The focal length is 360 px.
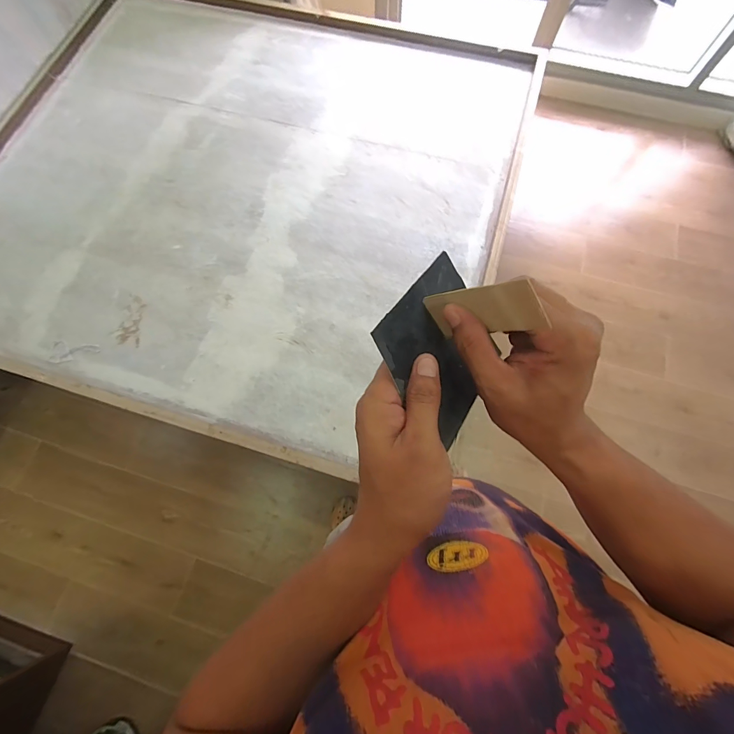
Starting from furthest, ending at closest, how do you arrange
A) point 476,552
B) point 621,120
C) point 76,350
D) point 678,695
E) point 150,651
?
point 621,120 > point 150,651 > point 76,350 > point 476,552 > point 678,695

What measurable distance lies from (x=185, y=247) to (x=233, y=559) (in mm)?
1167

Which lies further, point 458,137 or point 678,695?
point 458,137

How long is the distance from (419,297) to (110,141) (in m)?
1.76

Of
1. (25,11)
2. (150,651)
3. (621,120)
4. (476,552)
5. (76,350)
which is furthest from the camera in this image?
(621,120)

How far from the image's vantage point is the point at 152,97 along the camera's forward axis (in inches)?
60.68

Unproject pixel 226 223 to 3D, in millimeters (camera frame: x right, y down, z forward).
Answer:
(-532, -544, 1351)

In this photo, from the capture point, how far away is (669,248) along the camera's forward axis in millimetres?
1719

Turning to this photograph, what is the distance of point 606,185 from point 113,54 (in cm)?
269.4

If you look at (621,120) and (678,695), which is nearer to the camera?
(678,695)

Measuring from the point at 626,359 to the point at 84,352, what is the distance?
6.769 ft

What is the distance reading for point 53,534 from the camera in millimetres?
1416

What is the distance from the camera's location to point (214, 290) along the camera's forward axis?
124.5 cm

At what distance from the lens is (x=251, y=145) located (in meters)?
1.42

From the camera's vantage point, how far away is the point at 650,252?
67.51 inches

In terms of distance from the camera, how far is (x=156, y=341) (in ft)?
3.94

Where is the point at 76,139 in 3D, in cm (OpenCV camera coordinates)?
(-115.2, -90.2, 141.5)

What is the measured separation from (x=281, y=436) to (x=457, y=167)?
122.4 cm

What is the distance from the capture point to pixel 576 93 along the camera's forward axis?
1976 millimetres

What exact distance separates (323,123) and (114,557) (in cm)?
197.2

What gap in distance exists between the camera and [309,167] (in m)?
1.42

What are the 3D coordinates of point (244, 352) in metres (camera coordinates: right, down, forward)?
(-0.409, -0.048, 1.196)
